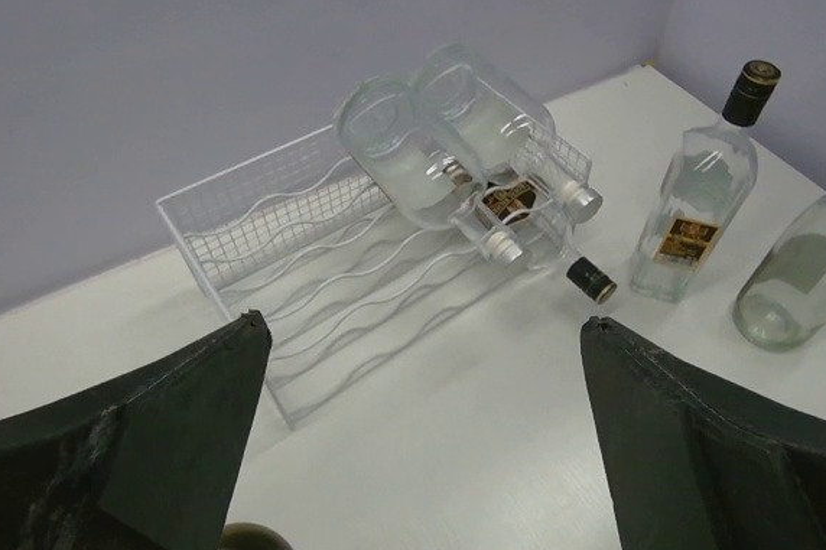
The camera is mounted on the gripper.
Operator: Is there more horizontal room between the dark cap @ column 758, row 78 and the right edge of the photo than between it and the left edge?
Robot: no
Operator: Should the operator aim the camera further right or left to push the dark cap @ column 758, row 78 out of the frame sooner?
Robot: left
